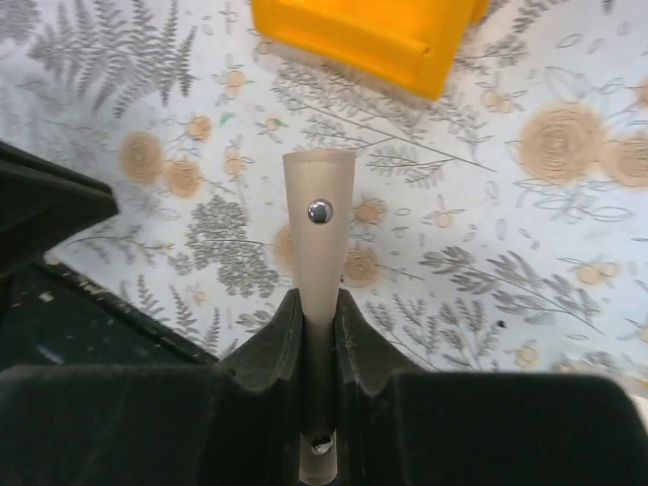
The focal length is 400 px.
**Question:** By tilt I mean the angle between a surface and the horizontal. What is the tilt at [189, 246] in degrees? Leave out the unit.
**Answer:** 0

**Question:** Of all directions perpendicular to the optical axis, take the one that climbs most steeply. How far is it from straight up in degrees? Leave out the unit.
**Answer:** 73

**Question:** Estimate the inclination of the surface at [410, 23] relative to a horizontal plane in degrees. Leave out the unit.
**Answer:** 24

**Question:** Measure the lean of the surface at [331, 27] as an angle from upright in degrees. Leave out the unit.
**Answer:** 34

